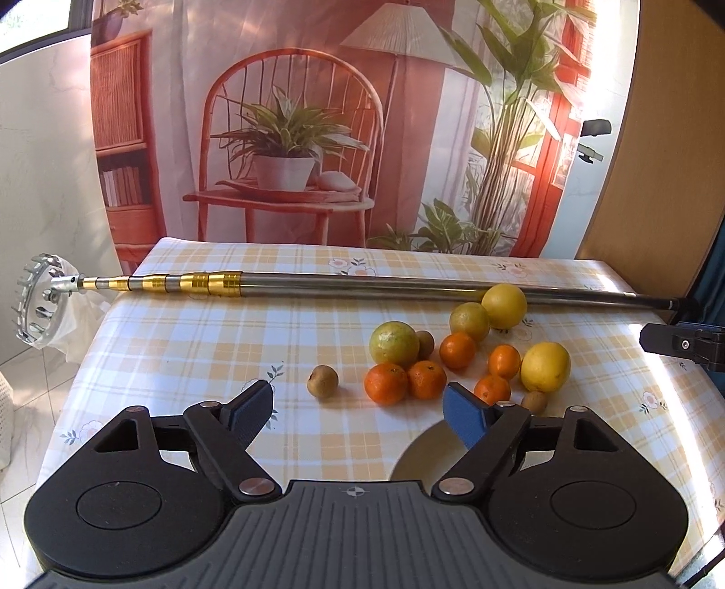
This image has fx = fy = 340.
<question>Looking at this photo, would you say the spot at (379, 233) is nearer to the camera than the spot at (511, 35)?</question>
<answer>No</answer>
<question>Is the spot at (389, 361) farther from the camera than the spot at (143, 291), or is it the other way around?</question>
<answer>The spot at (143, 291)</answer>
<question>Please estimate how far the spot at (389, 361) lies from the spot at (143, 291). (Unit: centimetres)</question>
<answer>32.3 cm</answer>
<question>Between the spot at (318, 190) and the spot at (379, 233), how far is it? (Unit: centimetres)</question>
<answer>19.1 cm</answer>
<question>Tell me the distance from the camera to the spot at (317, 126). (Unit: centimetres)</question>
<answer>65.6 cm</answer>
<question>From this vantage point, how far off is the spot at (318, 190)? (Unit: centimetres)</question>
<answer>75.4 cm</answer>
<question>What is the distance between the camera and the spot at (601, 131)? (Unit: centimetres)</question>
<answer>70.6 cm</answer>
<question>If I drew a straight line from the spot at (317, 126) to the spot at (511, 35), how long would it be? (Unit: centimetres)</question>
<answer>49.8 cm</answer>
